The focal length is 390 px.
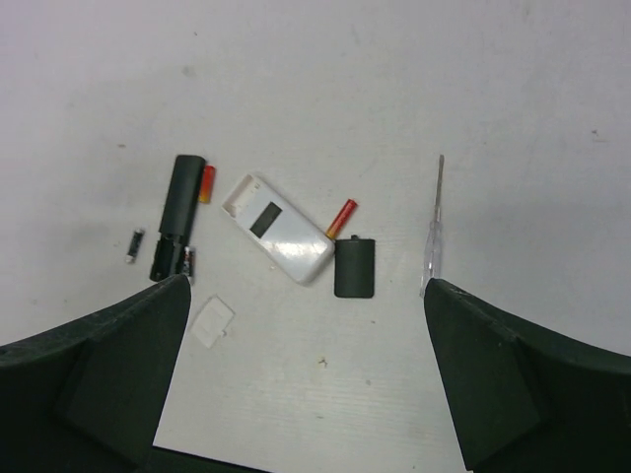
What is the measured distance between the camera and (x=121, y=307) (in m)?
0.10

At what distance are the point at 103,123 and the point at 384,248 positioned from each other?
16.27 inches

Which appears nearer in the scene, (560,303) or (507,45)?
(560,303)

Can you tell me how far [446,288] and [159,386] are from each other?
3.79 inches

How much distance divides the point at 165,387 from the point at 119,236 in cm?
39.9

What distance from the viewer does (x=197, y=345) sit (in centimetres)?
41.2

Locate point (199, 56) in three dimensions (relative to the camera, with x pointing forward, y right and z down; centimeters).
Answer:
(48.2, -14.2, -22.3)

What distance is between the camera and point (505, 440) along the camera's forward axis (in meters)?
0.09

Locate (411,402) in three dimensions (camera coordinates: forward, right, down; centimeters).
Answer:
(33.5, 8.5, 14.5)

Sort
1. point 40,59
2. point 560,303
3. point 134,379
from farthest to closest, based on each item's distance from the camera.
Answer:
point 40,59 > point 560,303 > point 134,379

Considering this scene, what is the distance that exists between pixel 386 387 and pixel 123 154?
41.9 cm

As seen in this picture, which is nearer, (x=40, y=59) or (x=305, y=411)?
(x=305, y=411)

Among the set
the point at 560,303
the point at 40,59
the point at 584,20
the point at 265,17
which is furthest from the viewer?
the point at 40,59

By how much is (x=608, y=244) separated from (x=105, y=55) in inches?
24.96

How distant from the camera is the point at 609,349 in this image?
297mm

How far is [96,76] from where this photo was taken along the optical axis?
1.763ft

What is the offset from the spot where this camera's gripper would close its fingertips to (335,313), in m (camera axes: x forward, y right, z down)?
(0.221, 0.024, 0.056)

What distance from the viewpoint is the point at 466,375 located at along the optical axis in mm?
109

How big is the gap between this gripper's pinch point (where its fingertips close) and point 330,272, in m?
0.23

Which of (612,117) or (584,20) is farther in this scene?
(584,20)

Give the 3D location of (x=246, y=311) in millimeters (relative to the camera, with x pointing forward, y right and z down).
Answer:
(400, -68, 79)

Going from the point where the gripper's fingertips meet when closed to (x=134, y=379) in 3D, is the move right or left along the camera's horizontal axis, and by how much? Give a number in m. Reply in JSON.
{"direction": "left", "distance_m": 0.044}

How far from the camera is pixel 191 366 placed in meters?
0.41

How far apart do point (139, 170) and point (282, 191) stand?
19.9cm

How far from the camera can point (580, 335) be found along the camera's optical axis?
1.000 feet

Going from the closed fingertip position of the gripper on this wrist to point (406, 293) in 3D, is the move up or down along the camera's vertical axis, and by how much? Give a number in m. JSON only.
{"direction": "down", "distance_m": 0.034}

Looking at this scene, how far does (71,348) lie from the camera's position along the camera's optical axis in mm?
77
